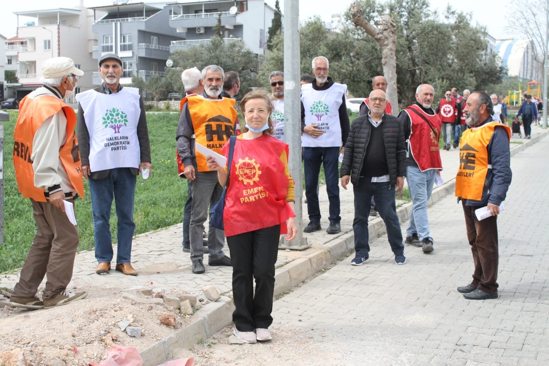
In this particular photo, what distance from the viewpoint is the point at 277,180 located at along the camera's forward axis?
468 centimetres

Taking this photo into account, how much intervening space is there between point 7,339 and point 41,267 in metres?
1.12

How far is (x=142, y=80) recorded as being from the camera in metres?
58.0

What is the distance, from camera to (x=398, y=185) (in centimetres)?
720

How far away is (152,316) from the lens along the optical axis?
4656 mm

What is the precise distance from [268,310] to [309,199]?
12.5 feet

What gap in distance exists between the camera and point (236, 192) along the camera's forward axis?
4.67 metres

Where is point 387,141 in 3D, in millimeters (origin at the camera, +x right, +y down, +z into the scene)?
(1331, -489, 7109)

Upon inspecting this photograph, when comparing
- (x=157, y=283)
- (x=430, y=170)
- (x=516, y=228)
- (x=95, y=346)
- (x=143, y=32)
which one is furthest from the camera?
(x=143, y=32)

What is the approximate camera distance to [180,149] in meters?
6.34

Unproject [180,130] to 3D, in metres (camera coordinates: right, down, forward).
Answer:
(-1.00, -0.55, 6.40)

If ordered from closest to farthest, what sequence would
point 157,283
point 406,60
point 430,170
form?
point 157,283
point 430,170
point 406,60

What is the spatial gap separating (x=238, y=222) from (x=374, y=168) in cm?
294

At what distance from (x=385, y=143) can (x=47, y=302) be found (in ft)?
13.5

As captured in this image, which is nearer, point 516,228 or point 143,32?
point 516,228

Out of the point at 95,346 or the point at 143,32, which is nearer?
the point at 95,346

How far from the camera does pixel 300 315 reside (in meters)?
5.56

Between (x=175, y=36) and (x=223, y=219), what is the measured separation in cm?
7600

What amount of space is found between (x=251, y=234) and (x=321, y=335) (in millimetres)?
1049

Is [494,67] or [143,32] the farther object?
[143,32]

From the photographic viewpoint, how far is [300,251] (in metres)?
7.35

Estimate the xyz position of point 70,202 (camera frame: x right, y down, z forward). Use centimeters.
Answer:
(-169, 16, 500)

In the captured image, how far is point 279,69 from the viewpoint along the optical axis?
38156mm
